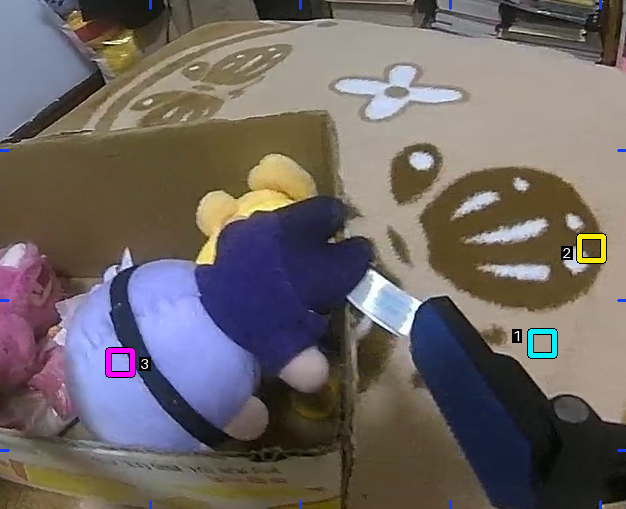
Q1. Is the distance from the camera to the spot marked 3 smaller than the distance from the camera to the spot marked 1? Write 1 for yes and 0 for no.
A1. 1

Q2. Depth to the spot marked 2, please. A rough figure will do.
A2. 29 cm.

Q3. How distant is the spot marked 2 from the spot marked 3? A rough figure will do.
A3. 27 cm.

